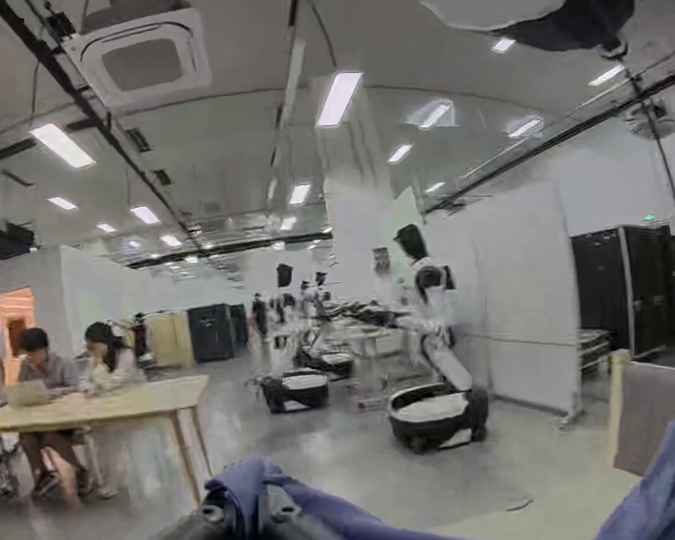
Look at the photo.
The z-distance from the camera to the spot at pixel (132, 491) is 1.774 m.
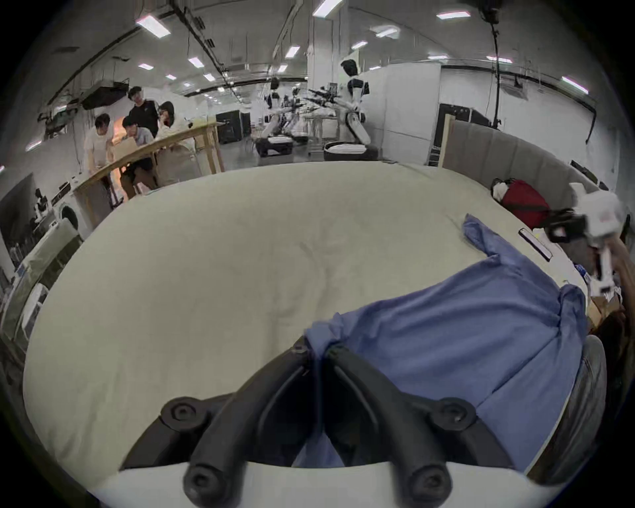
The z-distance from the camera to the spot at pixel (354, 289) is 0.239 m.
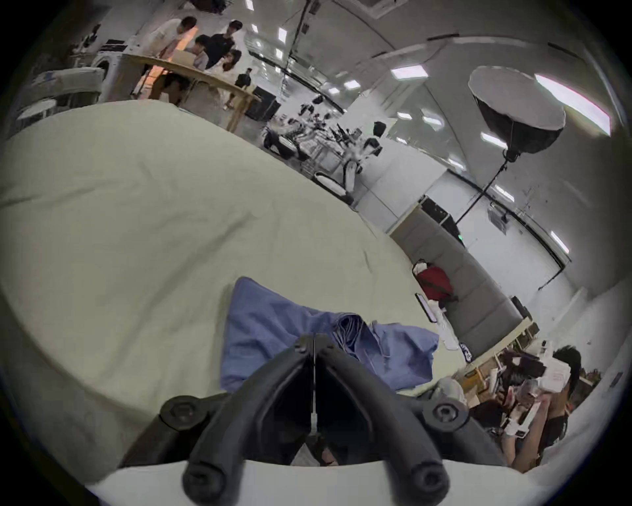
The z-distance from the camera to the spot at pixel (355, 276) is 0.497 m.
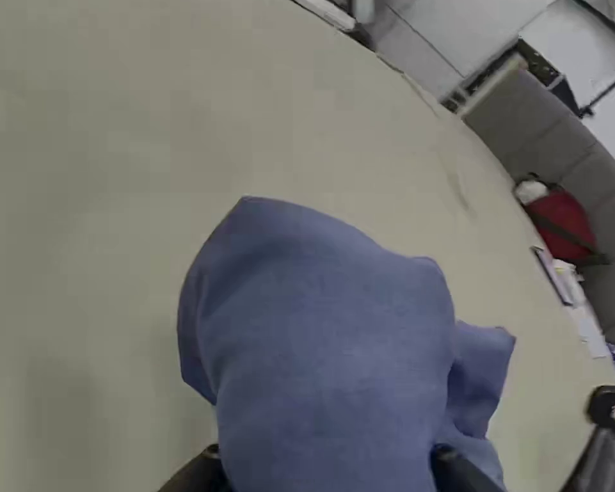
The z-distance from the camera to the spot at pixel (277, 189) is 0.265 m.
